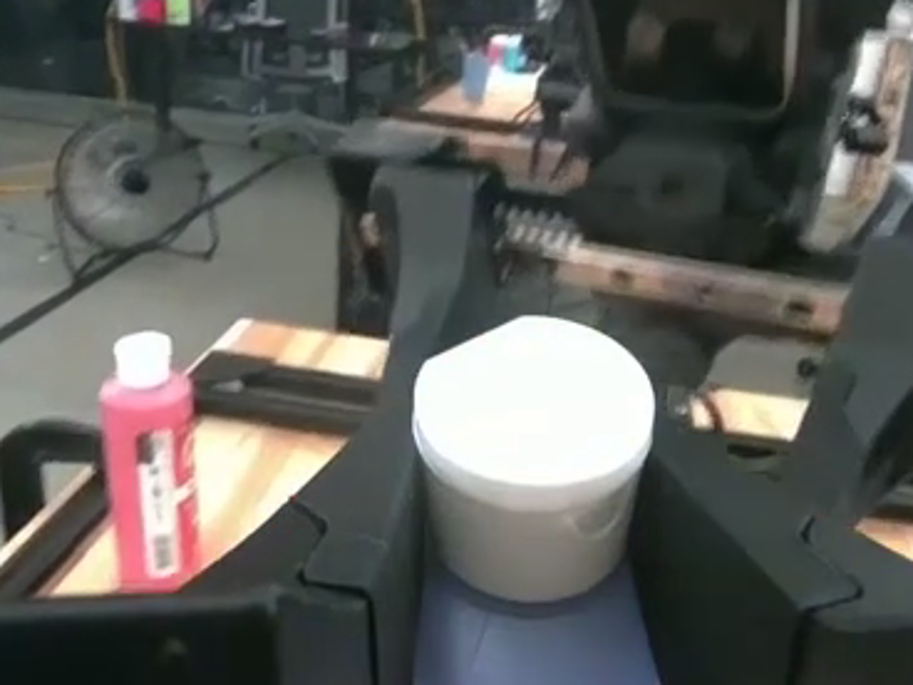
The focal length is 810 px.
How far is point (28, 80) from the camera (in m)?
4.65
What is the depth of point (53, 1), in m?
4.53
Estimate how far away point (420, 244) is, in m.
0.18
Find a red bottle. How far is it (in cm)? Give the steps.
Location: (147, 395)
Edges: (108, 464), (192, 460)
Size in the image = √((192 - 108)² + (464 - 460)²) = 84 px
Physical size ≈ 4.6 cm
Depth = focal length · physical size / size in the image = 810 · 4.6 / 84 = 44.4 cm
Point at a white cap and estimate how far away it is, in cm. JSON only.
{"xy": [147, 346], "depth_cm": 45.6}
